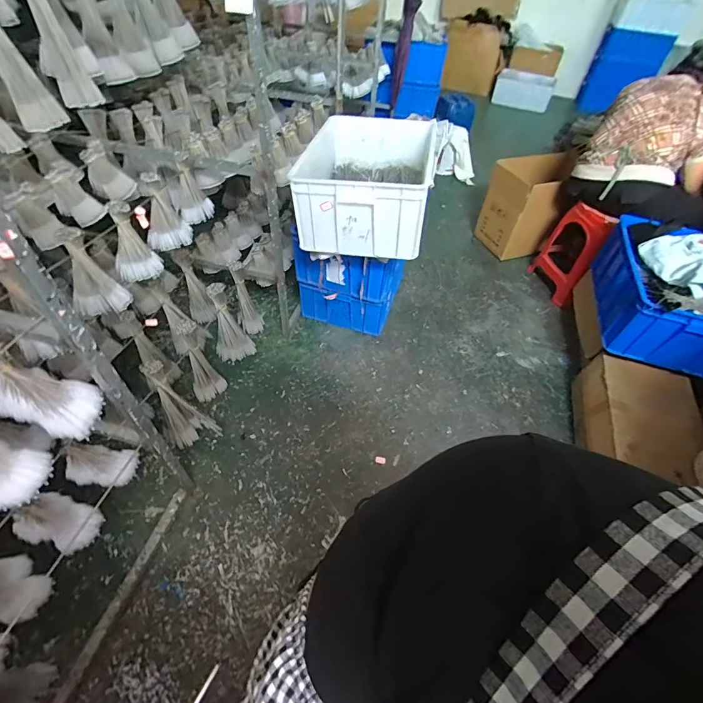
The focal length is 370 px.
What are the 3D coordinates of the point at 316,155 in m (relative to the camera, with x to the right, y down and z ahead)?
(-0.114, -0.641, 1.209)

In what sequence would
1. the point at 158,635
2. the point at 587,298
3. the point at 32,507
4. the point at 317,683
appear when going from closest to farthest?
the point at 317,683
the point at 32,507
the point at 158,635
the point at 587,298

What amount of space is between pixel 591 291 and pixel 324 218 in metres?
1.171

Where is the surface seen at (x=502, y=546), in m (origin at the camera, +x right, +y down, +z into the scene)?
(0.067, 0.086, 0.164)

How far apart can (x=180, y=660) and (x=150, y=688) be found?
7.5 cm

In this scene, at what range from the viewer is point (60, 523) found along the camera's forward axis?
0.917 metres

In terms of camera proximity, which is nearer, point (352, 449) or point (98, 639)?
point (98, 639)

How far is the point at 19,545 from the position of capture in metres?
0.951

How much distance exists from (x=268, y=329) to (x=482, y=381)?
958 mm

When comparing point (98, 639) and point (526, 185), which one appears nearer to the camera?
point (98, 639)

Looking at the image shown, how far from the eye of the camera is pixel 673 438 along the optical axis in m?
1.116

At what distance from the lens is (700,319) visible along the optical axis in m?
1.085

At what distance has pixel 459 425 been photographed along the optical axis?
1.433 m

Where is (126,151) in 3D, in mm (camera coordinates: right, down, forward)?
(-808, -716, 1325)

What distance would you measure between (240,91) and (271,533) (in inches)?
71.03

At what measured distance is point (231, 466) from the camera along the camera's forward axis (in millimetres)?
1269

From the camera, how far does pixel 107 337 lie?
49.83 inches

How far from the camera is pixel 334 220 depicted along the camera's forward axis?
3.636ft

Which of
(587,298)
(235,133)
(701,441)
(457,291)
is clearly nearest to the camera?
(701,441)

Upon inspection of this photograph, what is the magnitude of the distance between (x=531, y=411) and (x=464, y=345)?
399 mm

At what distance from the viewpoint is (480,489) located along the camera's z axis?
0.595 feet

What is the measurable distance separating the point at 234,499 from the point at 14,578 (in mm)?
529

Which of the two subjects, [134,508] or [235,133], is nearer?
[134,508]
